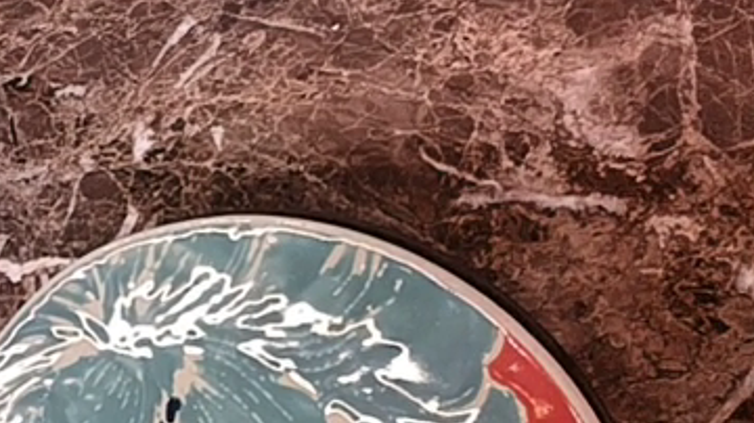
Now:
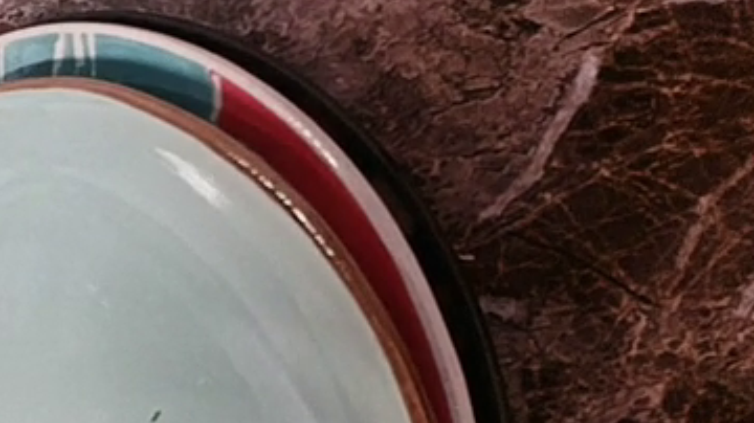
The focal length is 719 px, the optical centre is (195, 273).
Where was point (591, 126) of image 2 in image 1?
[748, 418]
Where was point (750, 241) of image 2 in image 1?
out of view
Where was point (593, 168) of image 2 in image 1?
out of view
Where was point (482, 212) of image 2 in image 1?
out of view
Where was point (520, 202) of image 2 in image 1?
out of view
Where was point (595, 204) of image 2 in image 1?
out of view
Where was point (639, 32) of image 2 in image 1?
out of view
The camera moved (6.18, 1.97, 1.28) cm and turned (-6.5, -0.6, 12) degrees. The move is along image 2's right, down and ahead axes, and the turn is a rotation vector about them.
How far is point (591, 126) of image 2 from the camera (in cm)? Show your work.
In image 1: (748, 418)
Lens distortion: too large to triangulate
Estimated depth: about 12.5 cm
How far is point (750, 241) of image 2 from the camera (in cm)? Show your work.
In image 1: out of view, so can't triangulate
Estimated depth: about 10.7 cm
